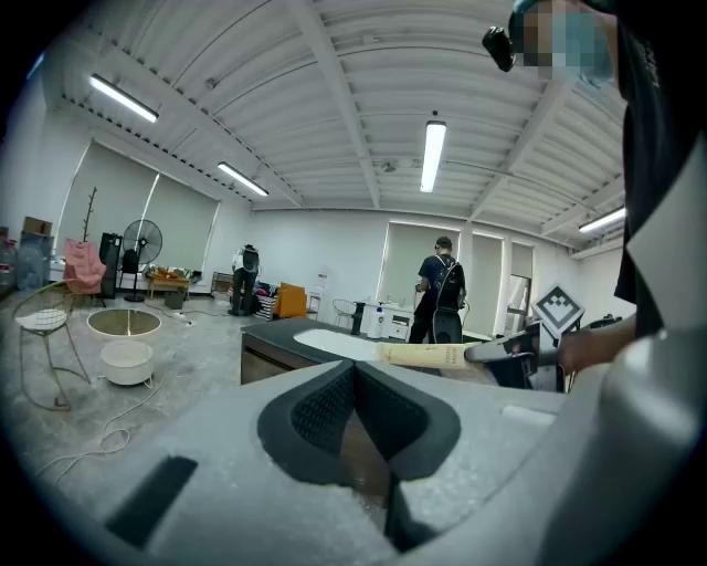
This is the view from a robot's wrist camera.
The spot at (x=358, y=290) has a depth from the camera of 3.5 m.
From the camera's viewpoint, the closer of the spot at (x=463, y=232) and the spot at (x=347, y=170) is the spot at (x=347, y=170).
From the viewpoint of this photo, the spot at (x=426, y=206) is 3.1 m away.
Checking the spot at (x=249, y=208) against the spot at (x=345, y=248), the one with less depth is the spot at (x=345, y=248).
